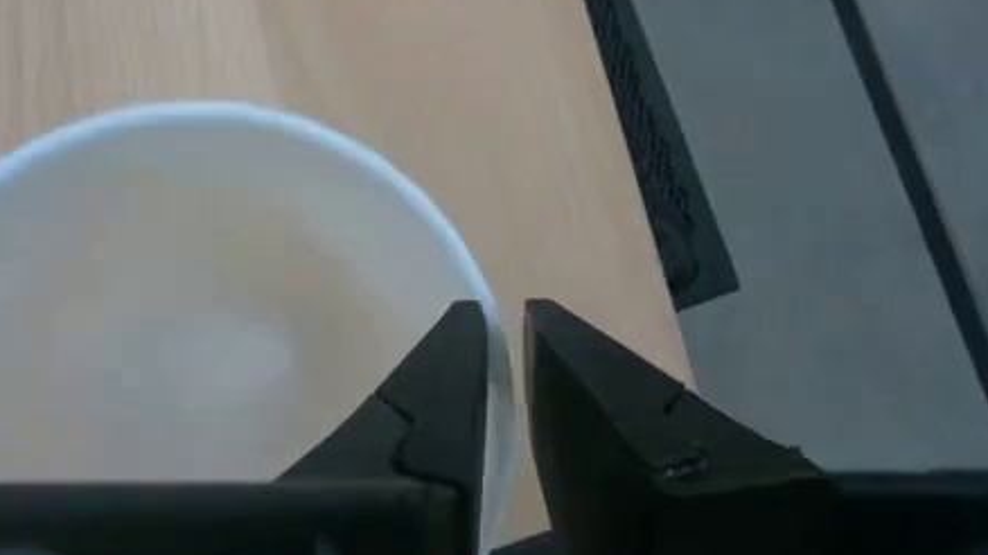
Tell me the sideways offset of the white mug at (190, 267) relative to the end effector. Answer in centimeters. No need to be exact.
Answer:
That's 5 centimeters to the left.
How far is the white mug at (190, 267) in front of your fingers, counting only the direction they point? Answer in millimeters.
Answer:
Around 17 millimeters to go.
